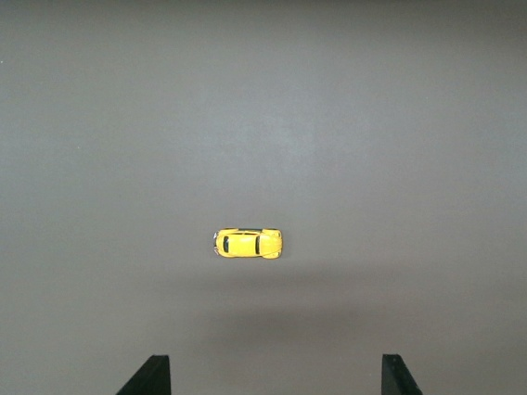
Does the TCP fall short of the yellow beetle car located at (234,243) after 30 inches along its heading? No
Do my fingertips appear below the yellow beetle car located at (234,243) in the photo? Yes.
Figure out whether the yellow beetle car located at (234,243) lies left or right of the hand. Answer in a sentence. From the hand's current position, the yellow beetle car located at (234,243) is to the left.
